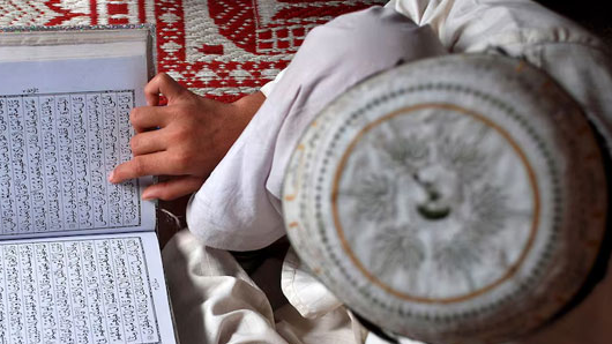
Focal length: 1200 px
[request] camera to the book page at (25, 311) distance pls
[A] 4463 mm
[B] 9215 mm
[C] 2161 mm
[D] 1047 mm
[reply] [D]
